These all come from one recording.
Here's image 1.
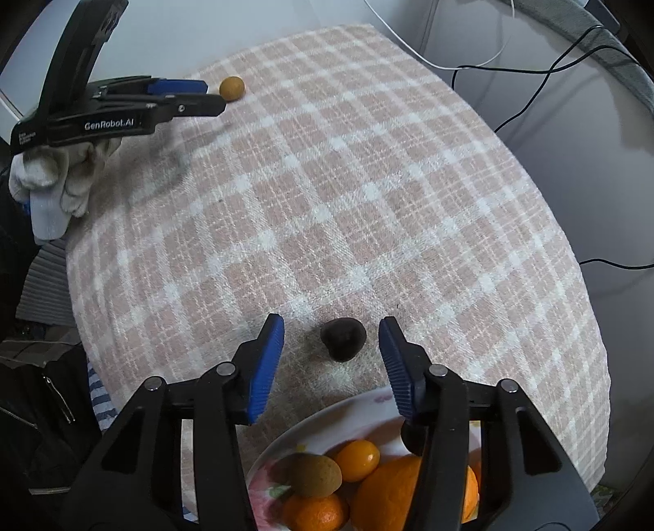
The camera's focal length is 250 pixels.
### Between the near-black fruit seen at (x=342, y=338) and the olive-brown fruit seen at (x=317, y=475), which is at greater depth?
The near-black fruit.

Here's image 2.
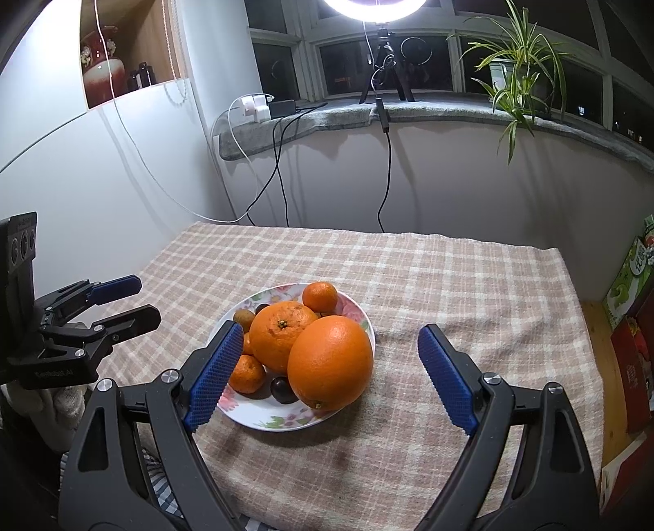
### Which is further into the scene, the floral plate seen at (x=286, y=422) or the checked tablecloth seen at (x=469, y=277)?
The checked tablecloth.

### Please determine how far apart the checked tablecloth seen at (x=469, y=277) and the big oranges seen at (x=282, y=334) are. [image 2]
Around 250 millimeters.

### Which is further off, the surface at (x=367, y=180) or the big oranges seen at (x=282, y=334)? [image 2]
The surface at (x=367, y=180).

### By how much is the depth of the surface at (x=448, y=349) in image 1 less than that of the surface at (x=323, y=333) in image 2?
35 millimeters.

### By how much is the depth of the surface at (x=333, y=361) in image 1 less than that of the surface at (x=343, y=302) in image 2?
132 millimeters.

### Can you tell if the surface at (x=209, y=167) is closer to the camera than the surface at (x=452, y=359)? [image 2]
No.

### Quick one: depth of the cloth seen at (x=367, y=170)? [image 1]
Around 174 millimeters.

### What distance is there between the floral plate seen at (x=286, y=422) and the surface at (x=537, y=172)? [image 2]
Around 571 millimeters.

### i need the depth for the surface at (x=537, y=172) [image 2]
Around 351 millimeters.

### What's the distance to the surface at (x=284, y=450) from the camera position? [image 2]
Around 173 millimeters.

